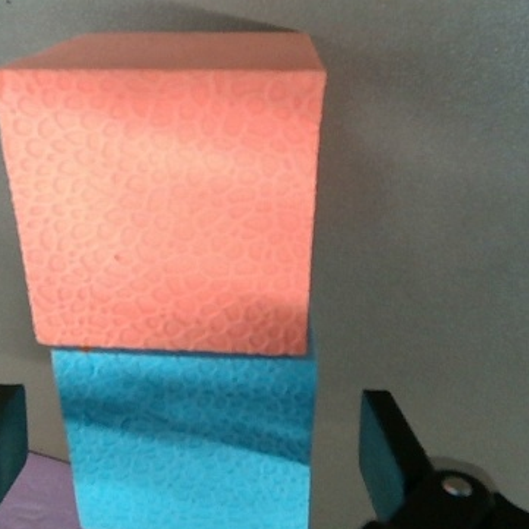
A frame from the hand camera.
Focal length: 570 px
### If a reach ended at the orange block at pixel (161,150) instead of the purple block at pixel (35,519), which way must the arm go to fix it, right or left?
left

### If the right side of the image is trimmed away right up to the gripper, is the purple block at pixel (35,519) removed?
no

